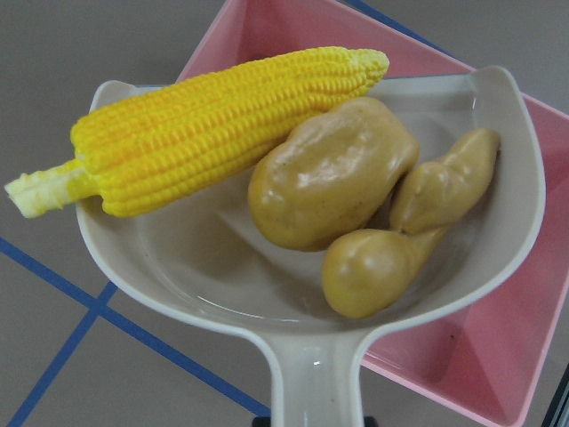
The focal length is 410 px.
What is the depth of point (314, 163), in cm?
17.8
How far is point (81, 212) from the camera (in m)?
0.176
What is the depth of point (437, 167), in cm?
18.5
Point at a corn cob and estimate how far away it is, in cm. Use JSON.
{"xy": [151, 149], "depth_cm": 16.3}
